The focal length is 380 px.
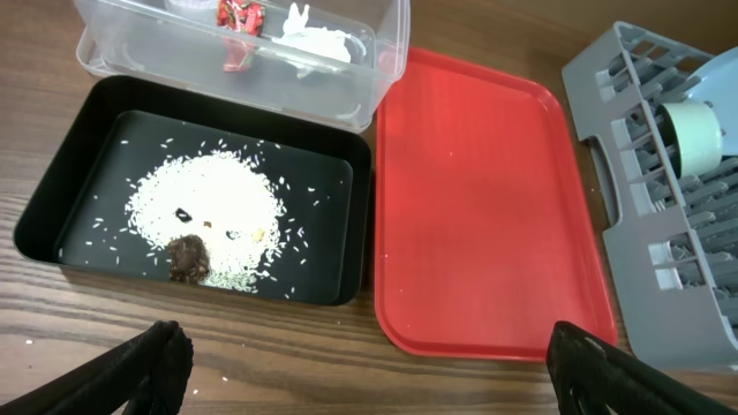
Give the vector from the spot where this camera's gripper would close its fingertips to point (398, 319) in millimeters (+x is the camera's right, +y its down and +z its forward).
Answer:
(29, 77, 277)

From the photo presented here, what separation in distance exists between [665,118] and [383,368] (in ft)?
1.633

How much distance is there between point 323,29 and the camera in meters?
0.451

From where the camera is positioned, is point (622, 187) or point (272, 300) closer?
point (272, 300)

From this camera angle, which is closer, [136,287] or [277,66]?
[136,287]

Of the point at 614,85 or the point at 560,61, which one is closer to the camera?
the point at 614,85

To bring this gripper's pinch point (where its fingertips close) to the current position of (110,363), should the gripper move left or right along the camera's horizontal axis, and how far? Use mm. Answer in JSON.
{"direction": "left", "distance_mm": 48}

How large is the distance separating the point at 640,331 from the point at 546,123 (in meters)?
0.308

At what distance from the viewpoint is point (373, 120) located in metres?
0.469

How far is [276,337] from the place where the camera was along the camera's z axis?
1.096 ft

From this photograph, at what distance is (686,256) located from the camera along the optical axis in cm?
41.7

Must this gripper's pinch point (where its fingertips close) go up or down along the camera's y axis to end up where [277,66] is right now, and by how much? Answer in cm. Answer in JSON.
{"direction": "up", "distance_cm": 17.2}

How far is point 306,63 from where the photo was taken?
355 millimetres

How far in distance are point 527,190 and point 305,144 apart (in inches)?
11.76

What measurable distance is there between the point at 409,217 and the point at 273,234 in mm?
152

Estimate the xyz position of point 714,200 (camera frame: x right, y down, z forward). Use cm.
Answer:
(50.6, -1.3, 54.4)

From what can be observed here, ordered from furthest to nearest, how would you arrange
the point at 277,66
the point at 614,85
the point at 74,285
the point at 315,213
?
the point at 614,85
the point at 315,213
the point at 277,66
the point at 74,285

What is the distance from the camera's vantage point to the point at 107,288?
0.310 meters

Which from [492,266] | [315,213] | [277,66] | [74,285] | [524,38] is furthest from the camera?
[524,38]

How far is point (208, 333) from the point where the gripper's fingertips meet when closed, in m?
0.272

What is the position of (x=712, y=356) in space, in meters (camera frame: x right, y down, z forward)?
(0.351, 0.152, 0.380)

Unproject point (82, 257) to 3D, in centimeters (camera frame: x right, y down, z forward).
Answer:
(-24.3, 4.1, 31.3)

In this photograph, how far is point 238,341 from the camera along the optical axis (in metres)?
0.323

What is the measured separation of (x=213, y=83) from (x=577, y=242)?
18.92 inches

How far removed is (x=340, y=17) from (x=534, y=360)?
0.489 metres

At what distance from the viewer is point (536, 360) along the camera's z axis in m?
0.391

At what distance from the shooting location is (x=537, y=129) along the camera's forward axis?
21.93 inches
